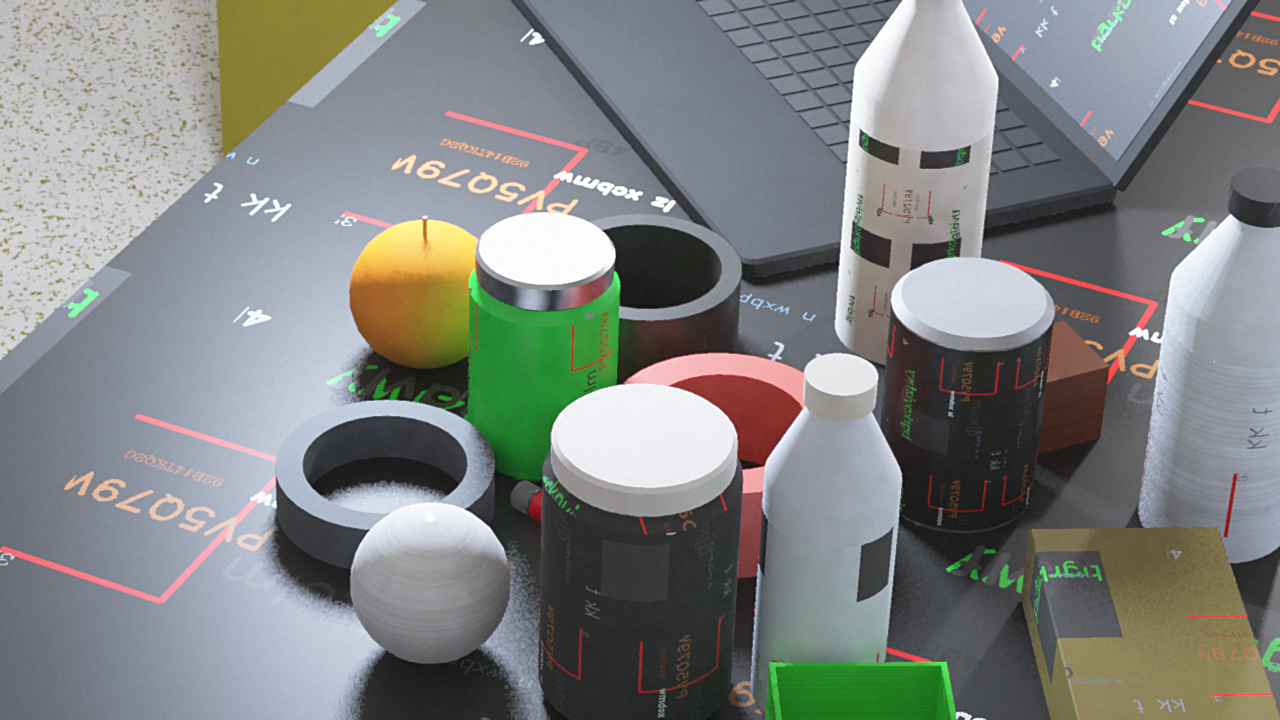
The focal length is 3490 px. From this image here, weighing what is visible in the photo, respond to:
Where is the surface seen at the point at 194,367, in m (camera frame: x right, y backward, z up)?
(-0.218, -1.707, -0.004)

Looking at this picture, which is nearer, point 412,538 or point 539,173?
point 412,538

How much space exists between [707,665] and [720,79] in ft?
1.764

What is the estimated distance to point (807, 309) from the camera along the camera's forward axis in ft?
5.797

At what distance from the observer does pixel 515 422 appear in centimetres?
161.4

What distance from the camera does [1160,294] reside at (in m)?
1.789

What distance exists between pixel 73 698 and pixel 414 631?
0.494 ft

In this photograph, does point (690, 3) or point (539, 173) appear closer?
point (539, 173)

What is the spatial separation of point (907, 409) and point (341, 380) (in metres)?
0.291

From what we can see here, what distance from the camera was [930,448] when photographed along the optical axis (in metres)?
1.589

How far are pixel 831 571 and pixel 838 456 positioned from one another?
5.2cm

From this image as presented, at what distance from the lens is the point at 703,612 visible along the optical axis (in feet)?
4.777

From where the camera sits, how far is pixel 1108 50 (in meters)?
1.888

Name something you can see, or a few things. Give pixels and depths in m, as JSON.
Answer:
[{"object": "jar", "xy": [538, 332], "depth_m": 1.583}]

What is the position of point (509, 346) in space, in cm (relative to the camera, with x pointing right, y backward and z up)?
(-5.9, -159.2, 0.6)

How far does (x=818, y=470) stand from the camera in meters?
1.431

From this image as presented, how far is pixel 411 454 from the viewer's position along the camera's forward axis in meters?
1.649

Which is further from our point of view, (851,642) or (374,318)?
(374,318)
